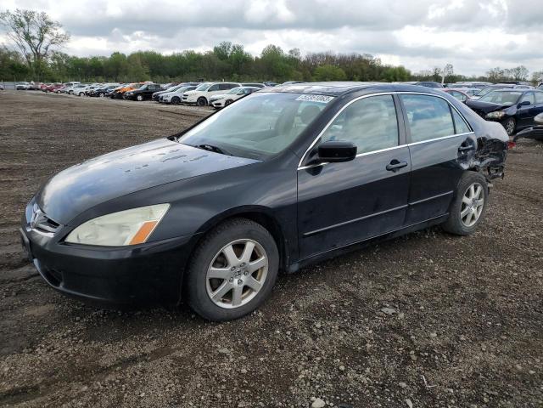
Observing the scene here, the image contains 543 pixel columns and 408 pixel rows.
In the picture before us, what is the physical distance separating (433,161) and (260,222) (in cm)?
199

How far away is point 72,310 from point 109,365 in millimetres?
739

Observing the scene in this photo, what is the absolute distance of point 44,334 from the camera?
2832 mm

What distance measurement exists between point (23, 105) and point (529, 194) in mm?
23590

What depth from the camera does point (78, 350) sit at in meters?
2.69

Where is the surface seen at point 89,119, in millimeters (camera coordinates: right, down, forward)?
(-6695, -3106, 15977)

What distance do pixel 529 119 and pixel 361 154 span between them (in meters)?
12.8

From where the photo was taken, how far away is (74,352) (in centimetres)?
267

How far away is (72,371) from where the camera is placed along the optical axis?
251 cm

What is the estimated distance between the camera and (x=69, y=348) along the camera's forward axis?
106 inches

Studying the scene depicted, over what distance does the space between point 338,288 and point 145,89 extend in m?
37.9

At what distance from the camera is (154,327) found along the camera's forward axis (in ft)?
9.71

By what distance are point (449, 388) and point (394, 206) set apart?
5.61 ft

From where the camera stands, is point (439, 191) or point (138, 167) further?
point (439, 191)

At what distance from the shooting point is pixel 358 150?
3566mm

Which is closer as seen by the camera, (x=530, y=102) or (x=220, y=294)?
(x=220, y=294)

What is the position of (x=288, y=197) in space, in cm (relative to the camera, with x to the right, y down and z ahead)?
(12, -5, 310)

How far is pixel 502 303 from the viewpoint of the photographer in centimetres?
338

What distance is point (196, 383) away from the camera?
2447 millimetres

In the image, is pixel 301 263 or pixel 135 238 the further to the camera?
pixel 301 263

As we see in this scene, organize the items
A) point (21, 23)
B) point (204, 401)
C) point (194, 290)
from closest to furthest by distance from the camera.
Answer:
point (204, 401) < point (194, 290) < point (21, 23)

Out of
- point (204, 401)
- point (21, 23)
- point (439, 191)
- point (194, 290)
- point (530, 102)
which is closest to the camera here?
point (204, 401)

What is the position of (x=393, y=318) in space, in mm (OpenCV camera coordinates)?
(881, 826, 3143)
